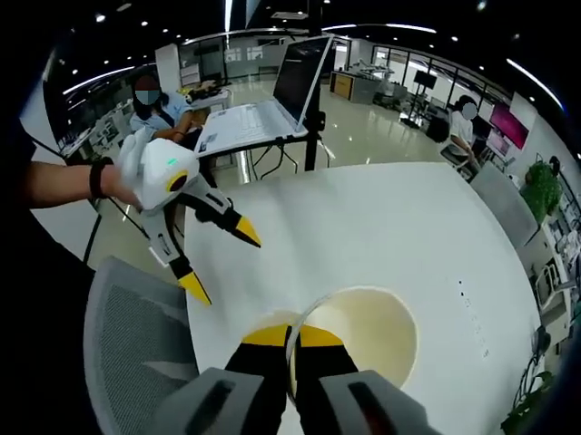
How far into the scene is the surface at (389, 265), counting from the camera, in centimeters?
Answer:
36.6
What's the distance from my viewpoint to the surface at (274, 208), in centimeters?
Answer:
45.0
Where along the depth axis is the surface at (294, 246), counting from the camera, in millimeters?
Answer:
387
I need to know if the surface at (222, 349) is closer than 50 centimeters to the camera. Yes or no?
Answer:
Yes.
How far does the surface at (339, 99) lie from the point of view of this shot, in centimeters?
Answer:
354.3
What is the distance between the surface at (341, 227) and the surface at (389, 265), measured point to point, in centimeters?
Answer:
13.9
